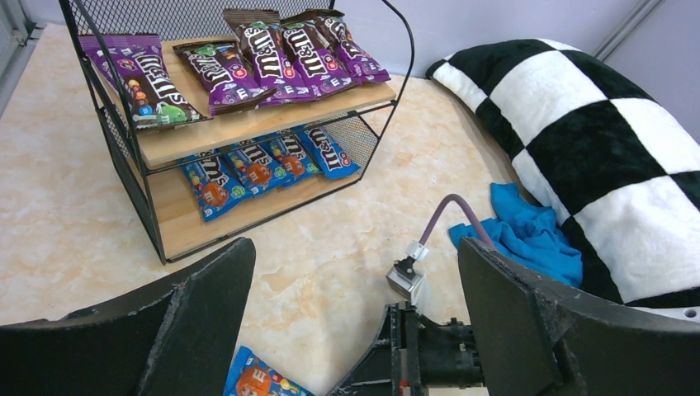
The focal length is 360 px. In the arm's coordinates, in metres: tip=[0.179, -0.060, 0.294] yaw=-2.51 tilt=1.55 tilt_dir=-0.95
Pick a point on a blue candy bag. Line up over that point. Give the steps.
Blue candy bag: at (219, 191)
Spot straight below the gripper: (277, 379)
Offset right in the picture ≈ -0.098 m
Offset up in the picture ≈ 0.199 m
Picture right, in the arm's axes = (cos(yaw), sin(yaw)) = (cos(-2.51), sin(-2.51)) = (-0.807, -0.590)
Picture up, in the arm's axes = (-sin(yaw), cos(yaw)) = (0.590, -0.807)
Move = offset right × picture right + offset up × picture up = -0.098 × (-0.807, -0.590) + 0.199 × (0.590, -0.807) = (0.196, -0.103) m
Target = tip + move = (0.179, -0.060) + (0.196, -0.103) = (0.375, -0.163) m
Distance to move = √(0.196² + (-0.103)²) = 0.221 m
Lined up before moving (within 0.02 m)? 0.221 ≥ 0.02, so no
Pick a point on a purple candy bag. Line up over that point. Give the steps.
Purple candy bag: at (253, 24)
Spot straight below the gripper: (277, 379)
Offset right in the picture ≈ -0.090 m
Offset up in the picture ≈ 0.304 m
Picture right, in the arm's axes = (cos(yaw), sin(yaw)) = (cos(-2.51), sin(-2.51)) = (-0.807, -0.590)
Picture up, in the arm's axes = (-sin(yaw), cos(yaw)) = (0.590, -0.807)
Move = offset right × picture right + offset up × picture up = -0.090 × (-0.807, -0.590) + 0.304 × (0.590, -0.807) = (0.252, -0.192) m
Target = tip + move = (0.179, -0.060) + (0.252, -0.192) = (0.431, -0.252) m
Distance to move = √(0.252² + (-0.192)²) = 0.317 m
Lined up before moving (within 0.02 m)? 0.317 ≥ 0.02, so no
